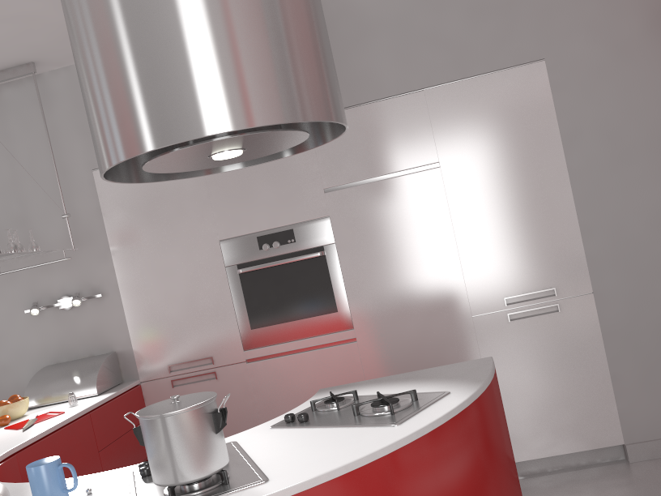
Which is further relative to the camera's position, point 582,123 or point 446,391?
point 582,123

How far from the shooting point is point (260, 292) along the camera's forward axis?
3760 millimetres

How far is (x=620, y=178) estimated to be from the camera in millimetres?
3512

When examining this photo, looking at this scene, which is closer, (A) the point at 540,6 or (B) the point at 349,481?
(B) the point at 349,481

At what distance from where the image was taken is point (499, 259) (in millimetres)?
3597

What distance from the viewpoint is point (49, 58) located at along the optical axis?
368cm

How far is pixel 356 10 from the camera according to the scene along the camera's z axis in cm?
365

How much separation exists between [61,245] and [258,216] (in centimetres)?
110

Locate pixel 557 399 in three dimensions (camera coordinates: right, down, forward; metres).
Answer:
(1.14, 0.76, 3.58)

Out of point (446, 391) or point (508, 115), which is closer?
point (446, 391)

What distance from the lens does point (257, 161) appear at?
2192 mm

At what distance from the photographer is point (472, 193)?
3604mm

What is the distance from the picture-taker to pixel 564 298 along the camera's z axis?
357 centimetres

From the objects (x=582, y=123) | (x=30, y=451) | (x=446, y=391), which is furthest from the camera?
(x=582, y=123)

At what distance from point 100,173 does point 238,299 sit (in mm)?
2073

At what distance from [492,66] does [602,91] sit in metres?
0.54

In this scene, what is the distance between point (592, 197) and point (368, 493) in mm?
2399

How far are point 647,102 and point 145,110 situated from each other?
9.00ft

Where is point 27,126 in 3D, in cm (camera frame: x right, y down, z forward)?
(-163, -66, 389)

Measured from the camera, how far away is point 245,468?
1.71 metres

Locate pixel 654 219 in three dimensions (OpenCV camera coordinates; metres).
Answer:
(1.57, -0.14, 3.50)

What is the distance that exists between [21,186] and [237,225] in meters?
1.22

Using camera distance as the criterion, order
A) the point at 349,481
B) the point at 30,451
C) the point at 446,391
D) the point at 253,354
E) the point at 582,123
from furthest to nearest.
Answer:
the point at 253,354
the point at 582,123
the point at 30,451
the point at 446,391
the point at 349,481
